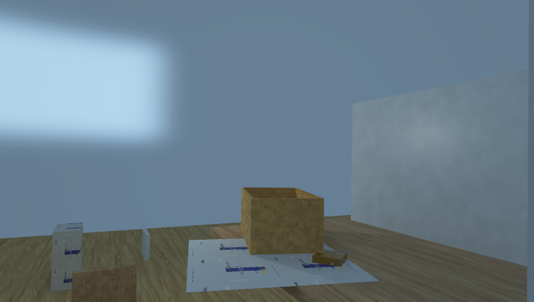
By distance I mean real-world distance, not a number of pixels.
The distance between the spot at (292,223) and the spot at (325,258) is 14.1 cm.
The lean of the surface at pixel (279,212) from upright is 0°.
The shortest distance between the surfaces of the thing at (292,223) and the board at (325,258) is 2.5 cm.
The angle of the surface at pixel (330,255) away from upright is 88°.
